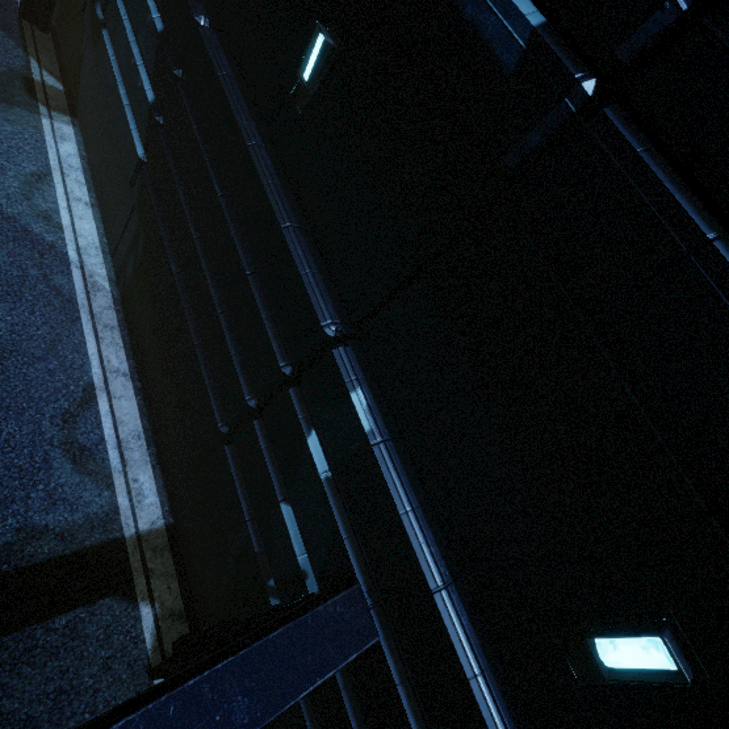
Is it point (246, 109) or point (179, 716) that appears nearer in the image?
point (179, 716)

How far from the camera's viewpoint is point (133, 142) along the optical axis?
344 inches

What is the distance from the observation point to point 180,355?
7.43m

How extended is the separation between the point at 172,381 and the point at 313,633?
578cm

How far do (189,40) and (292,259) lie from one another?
16.1ft

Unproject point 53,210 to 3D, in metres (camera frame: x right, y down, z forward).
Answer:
(-7.45, -3.66, 10.13)

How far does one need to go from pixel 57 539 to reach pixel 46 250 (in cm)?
636

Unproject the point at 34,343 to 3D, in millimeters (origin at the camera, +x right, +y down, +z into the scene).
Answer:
(-6524, -406, 8337)

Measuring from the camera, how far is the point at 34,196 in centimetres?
1002

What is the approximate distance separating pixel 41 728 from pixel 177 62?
10634mm

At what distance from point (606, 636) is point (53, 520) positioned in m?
8.14

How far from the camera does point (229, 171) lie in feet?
20.5

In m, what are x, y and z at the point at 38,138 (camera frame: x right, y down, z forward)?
(-8.39, -5.80, 10.95)

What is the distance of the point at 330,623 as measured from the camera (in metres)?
4.06

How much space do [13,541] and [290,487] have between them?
4.94 m

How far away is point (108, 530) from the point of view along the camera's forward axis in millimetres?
7510

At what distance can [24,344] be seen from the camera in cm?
820

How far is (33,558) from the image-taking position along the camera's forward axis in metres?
6.67

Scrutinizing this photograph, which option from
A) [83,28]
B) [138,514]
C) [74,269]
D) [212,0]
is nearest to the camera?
[212,0]

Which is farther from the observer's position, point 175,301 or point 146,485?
point 146,485

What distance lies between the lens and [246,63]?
6.28 meters

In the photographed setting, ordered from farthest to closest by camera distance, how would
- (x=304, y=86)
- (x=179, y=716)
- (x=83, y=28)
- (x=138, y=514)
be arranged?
(x=83, y=28)
(x=138, y=514)
(x=304, y=86)
(x=179, y=716)

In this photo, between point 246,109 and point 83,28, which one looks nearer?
point 246,109
